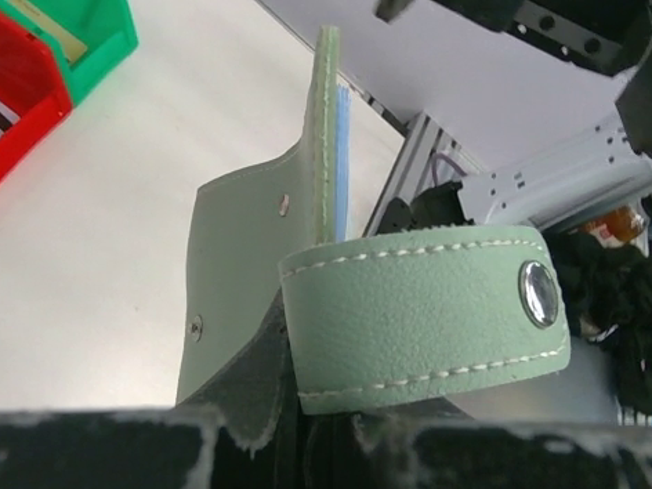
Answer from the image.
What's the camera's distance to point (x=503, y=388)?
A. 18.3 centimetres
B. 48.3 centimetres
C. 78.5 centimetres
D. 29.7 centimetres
C. 78.5 centimetres
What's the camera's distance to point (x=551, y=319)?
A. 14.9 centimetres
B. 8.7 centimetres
B. 8.7 centimetres
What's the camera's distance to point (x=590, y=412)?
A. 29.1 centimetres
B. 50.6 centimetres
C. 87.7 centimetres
C. 87.7 centimetres
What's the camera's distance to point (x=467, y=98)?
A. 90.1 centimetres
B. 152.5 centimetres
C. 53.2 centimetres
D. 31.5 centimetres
A. 90.1 centimetres
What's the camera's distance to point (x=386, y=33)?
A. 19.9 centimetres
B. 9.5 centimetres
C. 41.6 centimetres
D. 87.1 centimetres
D. 87.1 centimetres
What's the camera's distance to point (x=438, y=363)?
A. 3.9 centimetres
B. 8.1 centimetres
B. 8.1 centimetres
